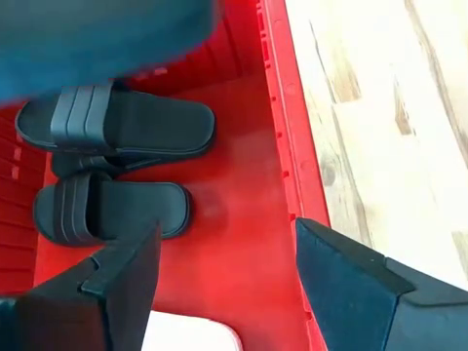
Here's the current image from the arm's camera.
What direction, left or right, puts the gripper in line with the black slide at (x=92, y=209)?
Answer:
Left.
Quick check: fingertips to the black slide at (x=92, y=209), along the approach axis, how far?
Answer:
310 mm.
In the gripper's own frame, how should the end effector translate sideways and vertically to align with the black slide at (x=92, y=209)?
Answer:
171 mm to the left, 138 mm down.
